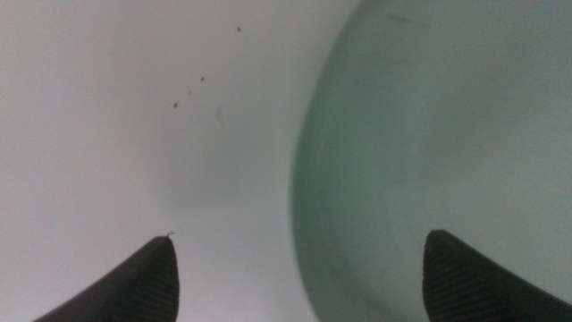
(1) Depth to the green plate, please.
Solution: Roughly 138 mm
